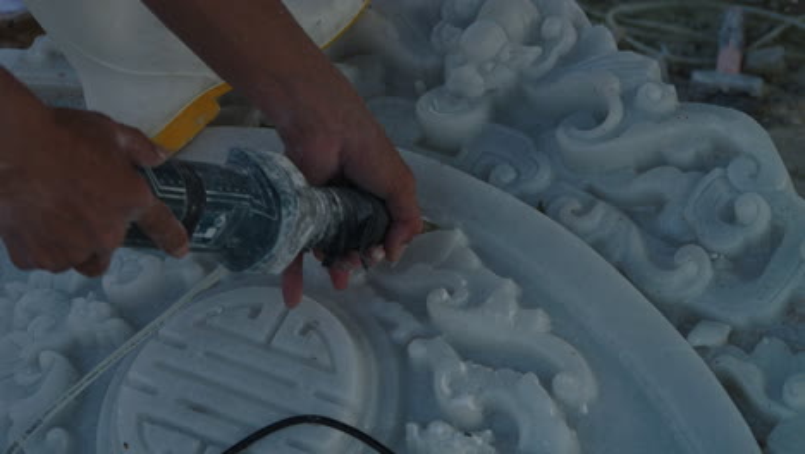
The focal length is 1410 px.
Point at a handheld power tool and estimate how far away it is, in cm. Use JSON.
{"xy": [262, 210], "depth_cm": 102.6}
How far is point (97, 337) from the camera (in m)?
1.19
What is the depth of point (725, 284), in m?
1.14
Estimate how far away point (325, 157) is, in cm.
109.3
